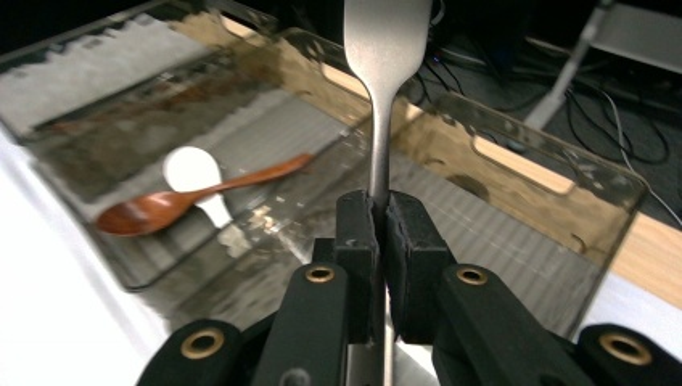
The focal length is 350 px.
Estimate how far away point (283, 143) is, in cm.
36.0
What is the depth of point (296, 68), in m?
0.393
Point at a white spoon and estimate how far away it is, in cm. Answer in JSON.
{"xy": [190, 164], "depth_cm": 31.9}
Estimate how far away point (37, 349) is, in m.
0.239
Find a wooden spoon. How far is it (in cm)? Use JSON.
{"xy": [135, 217], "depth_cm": 27.8}
